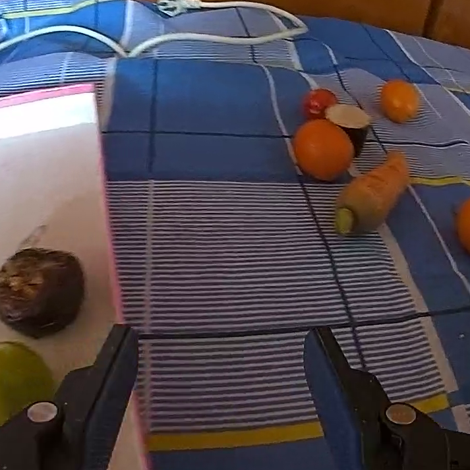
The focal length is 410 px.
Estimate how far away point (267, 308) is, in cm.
18.0
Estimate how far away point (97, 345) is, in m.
0.157
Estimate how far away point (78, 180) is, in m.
0.224
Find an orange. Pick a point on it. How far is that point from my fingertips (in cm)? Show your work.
Where the fingertips would meet: at (218, 332), depth ≈ 13.1 cm
Orange: at (323, 150), depth ≈ 23.3 cm
Ahead = object depth - fingertip depth = 23.3 - 13.1 = 10.2 cm
Right of the fingertips ≈ 6.2 cm
Down from the fingertips ≈ -8.0 cm
Straight-line distance = √(ahead² + right² + down²) = √(10.2² + 6.2² + (-8.0)²) = 14.4 cm
